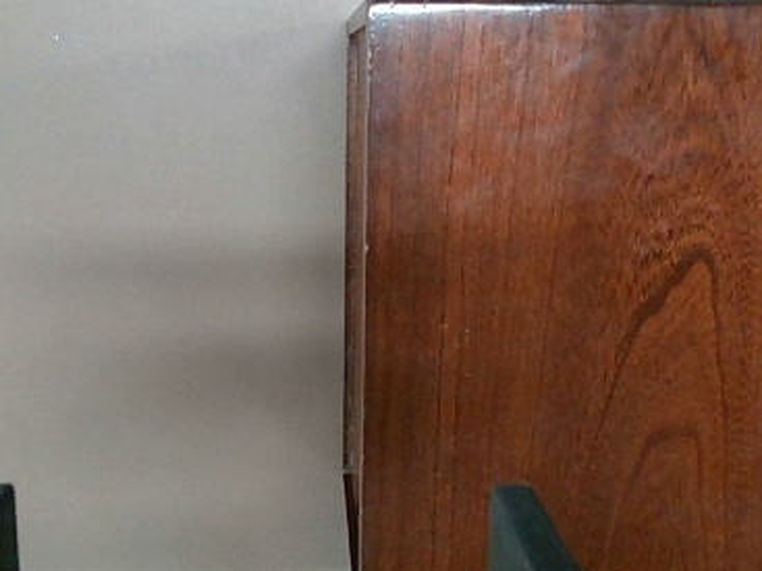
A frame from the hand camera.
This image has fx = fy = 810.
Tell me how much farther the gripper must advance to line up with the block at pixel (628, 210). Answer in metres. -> ~0.212 metres
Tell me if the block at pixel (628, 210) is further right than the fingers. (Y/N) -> Y
